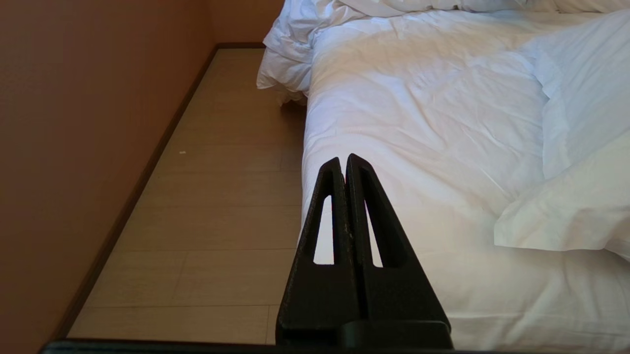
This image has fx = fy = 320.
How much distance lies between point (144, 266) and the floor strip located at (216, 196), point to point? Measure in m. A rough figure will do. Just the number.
0.37

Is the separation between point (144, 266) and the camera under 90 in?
yes

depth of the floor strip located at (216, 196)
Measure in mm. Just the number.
1330

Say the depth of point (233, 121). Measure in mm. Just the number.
1713

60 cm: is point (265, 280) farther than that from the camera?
yes

